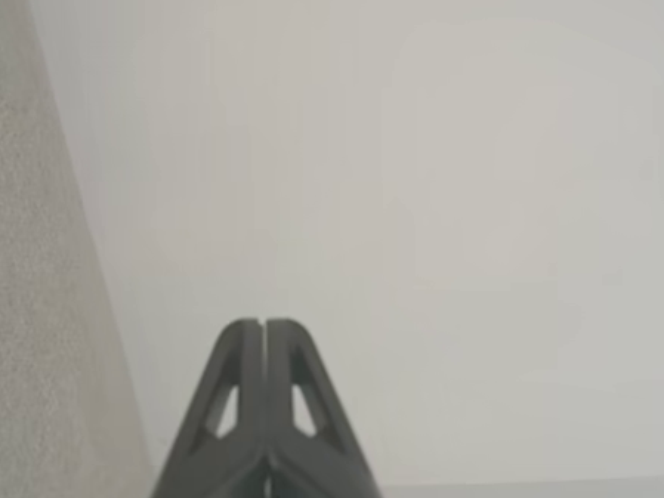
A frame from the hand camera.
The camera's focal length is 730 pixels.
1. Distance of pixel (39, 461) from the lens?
31.0 cm
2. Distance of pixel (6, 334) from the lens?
28.4 cm
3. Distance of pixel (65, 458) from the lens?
33.9 cm
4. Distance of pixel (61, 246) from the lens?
35.6 cm
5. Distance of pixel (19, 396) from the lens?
29.2 cm
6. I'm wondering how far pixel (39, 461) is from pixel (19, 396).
3.7 cm
